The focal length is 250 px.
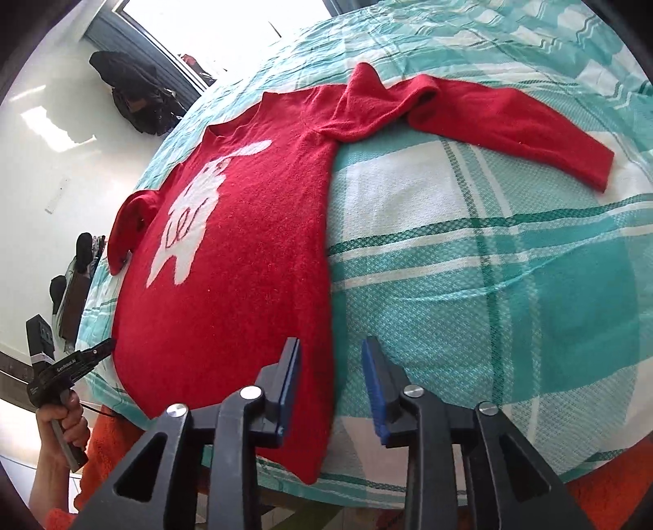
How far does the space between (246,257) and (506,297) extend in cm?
15.9

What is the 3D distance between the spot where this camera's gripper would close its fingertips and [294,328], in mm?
23

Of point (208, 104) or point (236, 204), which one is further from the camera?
point (208, 104)

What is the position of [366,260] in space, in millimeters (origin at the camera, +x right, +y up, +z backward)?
(19, 11, -133)

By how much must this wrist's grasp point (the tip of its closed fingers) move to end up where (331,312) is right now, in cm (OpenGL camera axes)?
(-0.1, 2.0, 0.0)

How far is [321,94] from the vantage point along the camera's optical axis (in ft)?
0.889

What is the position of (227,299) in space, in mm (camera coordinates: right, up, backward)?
(-70, -12, -161)

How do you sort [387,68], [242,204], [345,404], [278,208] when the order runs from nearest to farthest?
[345,404], [278,208], [242,204], [387,68]

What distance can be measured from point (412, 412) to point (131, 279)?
1.244 ft

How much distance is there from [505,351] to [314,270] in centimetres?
10.6

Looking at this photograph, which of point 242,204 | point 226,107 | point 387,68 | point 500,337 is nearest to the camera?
point 500,337

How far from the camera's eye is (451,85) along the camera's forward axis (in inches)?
6.83

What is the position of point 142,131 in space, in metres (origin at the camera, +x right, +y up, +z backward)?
(-1.899, 1.504, -1.660)

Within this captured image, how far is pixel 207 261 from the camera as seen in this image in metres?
0.187

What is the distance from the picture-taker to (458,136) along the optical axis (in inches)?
5.61

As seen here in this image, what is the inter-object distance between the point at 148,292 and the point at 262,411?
0.245 meters

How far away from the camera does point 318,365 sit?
0.120 meters

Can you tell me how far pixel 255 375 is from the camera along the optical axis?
0.440 feet

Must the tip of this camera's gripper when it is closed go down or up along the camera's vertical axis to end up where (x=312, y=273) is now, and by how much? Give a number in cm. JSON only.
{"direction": "up", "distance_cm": 4.0}

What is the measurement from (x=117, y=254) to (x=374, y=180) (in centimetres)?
43.1

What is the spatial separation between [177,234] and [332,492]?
0.960 ft

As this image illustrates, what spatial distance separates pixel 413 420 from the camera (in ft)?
0.223

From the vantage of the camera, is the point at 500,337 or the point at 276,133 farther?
the point at 276,133

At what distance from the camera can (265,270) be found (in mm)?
154

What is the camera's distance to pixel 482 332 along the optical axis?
0.319 feet

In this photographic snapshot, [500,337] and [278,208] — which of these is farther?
[278,208]

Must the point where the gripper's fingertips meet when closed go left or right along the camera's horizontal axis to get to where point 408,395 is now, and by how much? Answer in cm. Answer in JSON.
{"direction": "right", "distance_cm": 2.5}
